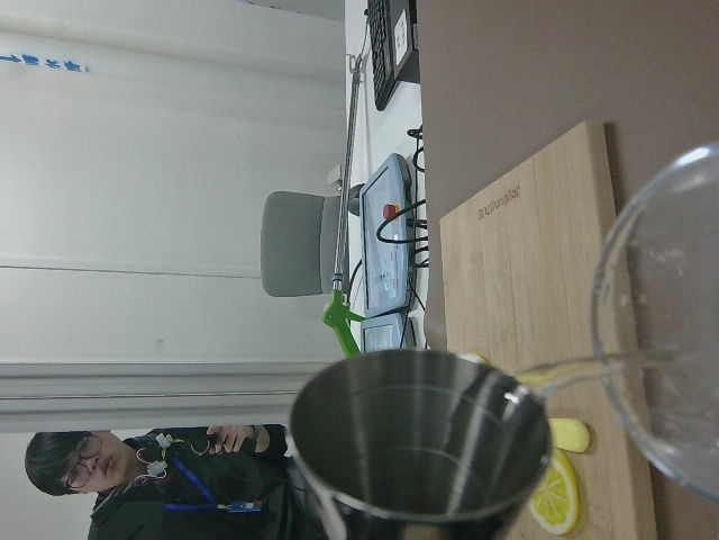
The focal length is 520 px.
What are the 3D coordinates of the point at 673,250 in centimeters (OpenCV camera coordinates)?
(6.4, -0.5, 10.7)

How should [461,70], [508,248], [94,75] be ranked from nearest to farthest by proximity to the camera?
[508,248]
[461,70]
[94,75]

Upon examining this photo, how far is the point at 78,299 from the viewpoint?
227.2cm

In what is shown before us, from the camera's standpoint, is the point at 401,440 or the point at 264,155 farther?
the point at 264,155

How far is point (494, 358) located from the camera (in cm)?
47.5

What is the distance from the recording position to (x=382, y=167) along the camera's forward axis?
1.037 m

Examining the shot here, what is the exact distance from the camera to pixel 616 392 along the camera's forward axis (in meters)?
0.116

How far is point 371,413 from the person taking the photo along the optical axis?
18.6 cm

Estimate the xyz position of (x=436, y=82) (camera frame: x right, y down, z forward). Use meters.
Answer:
(0.096, -0.240, 0.658)

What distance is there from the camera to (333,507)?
148 mm

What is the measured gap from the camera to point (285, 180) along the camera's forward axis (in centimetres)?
264.4

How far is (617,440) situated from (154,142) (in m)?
2.507

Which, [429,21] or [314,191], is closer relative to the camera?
[429,21]

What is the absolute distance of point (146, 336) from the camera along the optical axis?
2328 millimetres

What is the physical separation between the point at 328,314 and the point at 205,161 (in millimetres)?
1693

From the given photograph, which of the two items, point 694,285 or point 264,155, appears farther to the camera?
point 264,155

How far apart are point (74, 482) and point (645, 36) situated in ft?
4.142

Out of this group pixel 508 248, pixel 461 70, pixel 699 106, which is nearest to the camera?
pixel 699 106

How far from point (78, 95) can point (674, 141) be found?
2621 millimetres

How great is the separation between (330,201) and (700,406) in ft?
6.869

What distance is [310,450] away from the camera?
0.164 m

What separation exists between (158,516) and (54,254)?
5.371 ft

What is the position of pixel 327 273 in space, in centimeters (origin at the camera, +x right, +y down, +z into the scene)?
(-13.5, 0.3, 215.6)
